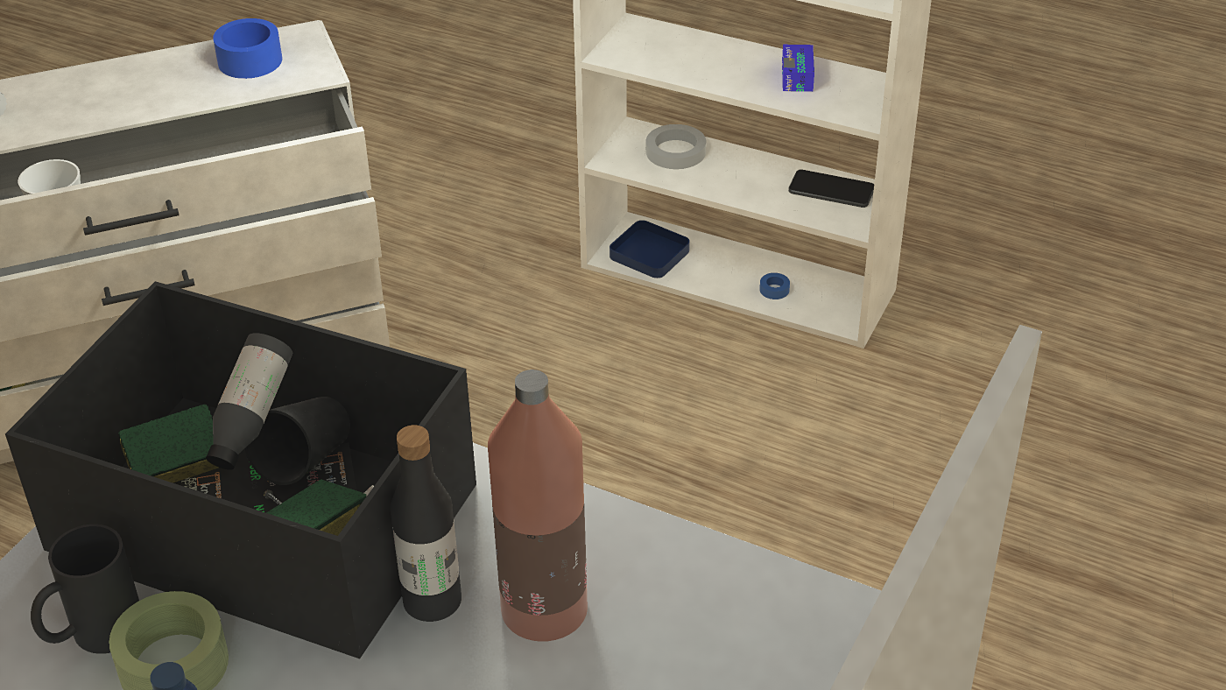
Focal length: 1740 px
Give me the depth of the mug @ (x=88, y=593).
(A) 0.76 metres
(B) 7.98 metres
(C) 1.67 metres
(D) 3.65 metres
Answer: C
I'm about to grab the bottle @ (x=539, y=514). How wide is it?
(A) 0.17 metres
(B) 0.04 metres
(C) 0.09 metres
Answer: C
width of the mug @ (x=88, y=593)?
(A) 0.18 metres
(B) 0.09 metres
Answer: B
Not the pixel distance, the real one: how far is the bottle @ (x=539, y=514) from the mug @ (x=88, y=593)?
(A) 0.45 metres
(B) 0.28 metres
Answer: A
